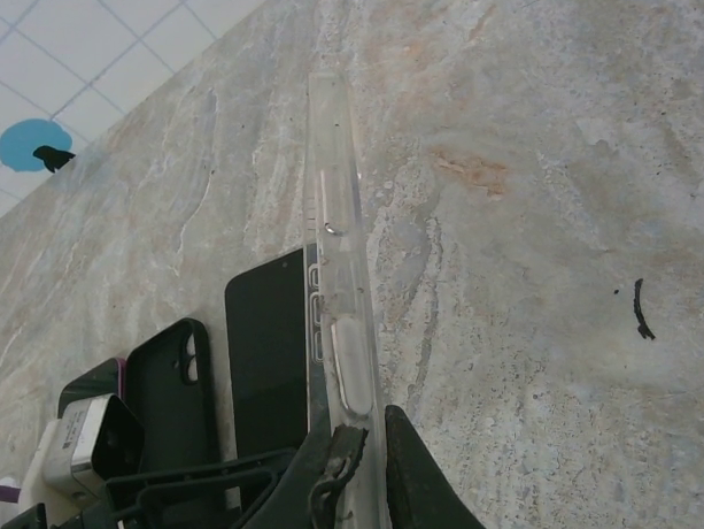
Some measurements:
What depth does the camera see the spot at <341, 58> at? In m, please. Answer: 0.338 metres.
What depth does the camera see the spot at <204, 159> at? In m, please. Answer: 0.378 metres.
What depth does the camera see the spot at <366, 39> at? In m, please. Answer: 0.332 metres.
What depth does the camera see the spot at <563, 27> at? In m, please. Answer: 0.251 metres.
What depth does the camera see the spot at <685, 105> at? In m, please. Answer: 0.203 metres.
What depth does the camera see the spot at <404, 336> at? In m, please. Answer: 0.228 metres.
